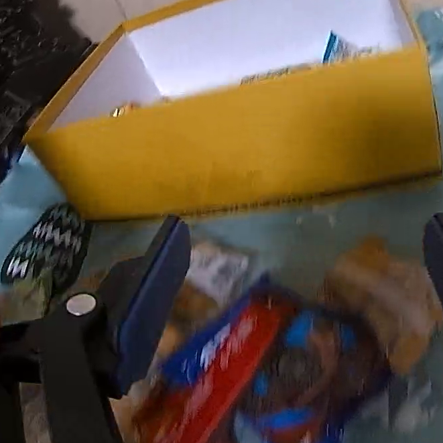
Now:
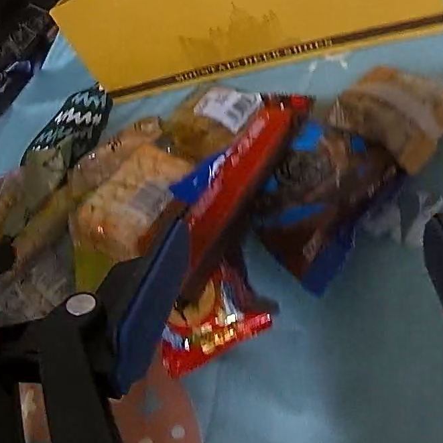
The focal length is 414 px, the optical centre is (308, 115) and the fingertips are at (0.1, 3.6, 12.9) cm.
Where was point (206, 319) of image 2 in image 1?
out of view
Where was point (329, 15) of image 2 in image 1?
[317, 173]
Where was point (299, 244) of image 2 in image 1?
[291, 442]
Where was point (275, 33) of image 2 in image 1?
[260, 188]
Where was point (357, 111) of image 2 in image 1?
[347, 300]
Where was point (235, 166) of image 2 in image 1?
[225, 369]
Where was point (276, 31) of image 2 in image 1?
[261, 186]
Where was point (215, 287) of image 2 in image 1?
out of view
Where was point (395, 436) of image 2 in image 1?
out of view
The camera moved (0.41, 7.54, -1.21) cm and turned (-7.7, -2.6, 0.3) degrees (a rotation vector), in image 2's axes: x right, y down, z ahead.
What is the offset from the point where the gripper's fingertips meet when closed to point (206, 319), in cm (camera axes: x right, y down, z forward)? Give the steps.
Same point in image 1: out of view, so can't triangulate
Depth by eye ≈ 17.8 cm
Right of the camera ≈ -4.9 cm
Down from the camera ≈ 9.8 cm
From the fingertips = (right, down, depth) − fingertips = (-4.9, 9.8, 17.8) − (0.1, 3.6, 12.9) = (-5.0, 6.2, 4.9) cm
If I closed now, would that point be between the fingertips? no
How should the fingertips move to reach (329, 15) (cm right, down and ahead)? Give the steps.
Same point in image 1: (317, 173)
Lens distortion: small
Without the rotation = (317, 173) rotated by (7.7, 2.6, -0.3) degrees = (336, 117)
Parallax in y = 117 − 15 = 102 px
Pixels from centre = 117 − 115 = 2 px
Depth = (focal length × move down − pixels from centre × move ahead) / parallax = (414 × 7.54 − 2 × (-1.21)) / 102 = (3121.56 − (-2.42)) / 102 = 3123.98 / 102 = 30.6 cm
Right of the camera = (x − centre x) × depth / focal length = (329 − 308) × 30.6 / 414 = 1.6 cm
Down from the camera = (y − centre y) × depth / focal length = (15 − 115) × 30.6 / 414 = -7.4 cm
From the fingertips = (right, down, depth) − fingertips = (1.6, -7.4, 30.6) − (0.1, 3.6, 12.9) = (1.5, -11.0, 17.7) cm
If I closed now, would that point be between the fingertips? no
